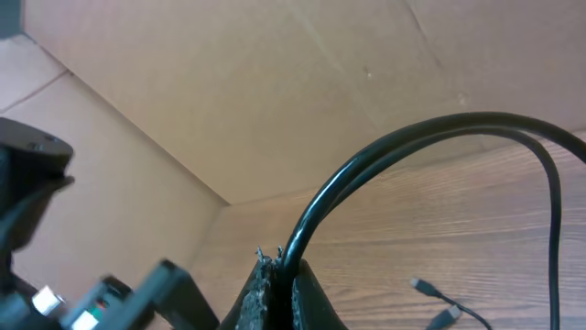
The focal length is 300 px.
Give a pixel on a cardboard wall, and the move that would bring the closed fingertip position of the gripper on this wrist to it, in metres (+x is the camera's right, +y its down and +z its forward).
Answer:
[274, 82], offset (-0.032, -0.190, 0.480)

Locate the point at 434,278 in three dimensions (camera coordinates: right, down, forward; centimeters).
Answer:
(21.0, 16.7, 43.1)

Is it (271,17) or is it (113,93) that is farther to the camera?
(113,93)

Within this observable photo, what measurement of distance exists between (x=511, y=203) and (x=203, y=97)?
61.7 cm

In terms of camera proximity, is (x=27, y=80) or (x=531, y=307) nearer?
(x=531, y=307)

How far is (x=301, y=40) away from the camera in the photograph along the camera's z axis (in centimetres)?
48.5

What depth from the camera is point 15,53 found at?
0.827m

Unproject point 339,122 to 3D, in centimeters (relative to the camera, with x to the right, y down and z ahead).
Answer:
(9.6, -8.1, 58.9)

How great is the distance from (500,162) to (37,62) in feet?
3.851

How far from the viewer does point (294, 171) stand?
772 millimetres

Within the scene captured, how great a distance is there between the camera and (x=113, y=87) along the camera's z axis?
31.29 inches

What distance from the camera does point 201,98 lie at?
27.07 inches

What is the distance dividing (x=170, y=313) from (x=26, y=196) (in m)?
0.092

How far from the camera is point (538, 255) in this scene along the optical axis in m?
0.363

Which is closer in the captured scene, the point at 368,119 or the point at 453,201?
the point at 453,201

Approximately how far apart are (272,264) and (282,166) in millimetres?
688

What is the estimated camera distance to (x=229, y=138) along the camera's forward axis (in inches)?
30.27

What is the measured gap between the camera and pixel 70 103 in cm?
88.1
